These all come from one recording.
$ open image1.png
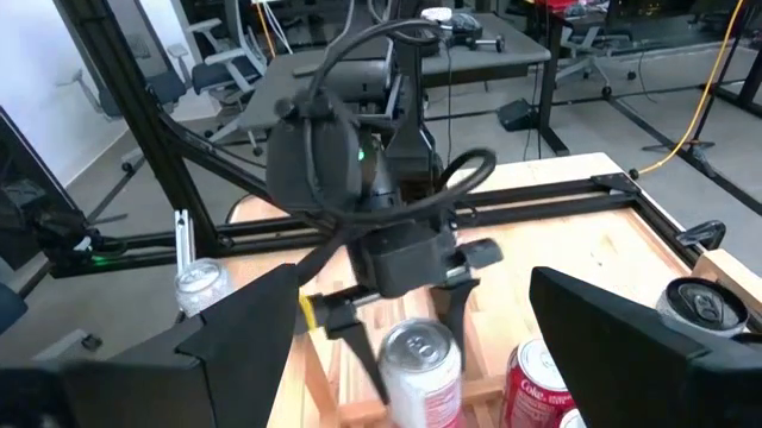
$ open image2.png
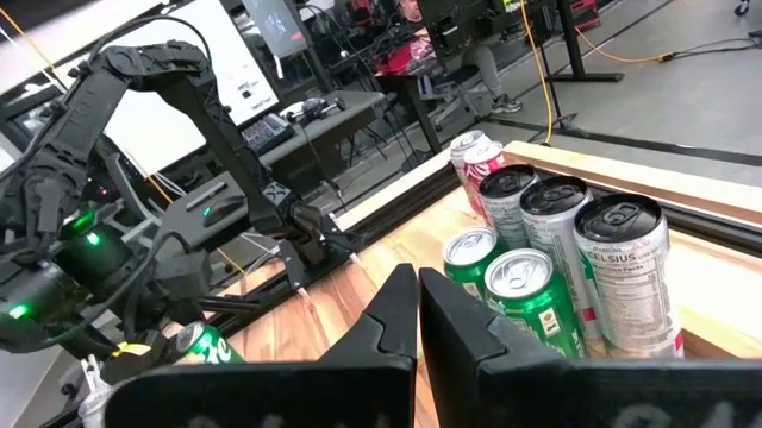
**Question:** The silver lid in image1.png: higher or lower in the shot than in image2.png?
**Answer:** Lower

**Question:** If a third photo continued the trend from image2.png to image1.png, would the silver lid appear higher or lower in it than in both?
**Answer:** Lower

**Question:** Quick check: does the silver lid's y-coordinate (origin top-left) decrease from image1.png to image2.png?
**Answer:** Yes

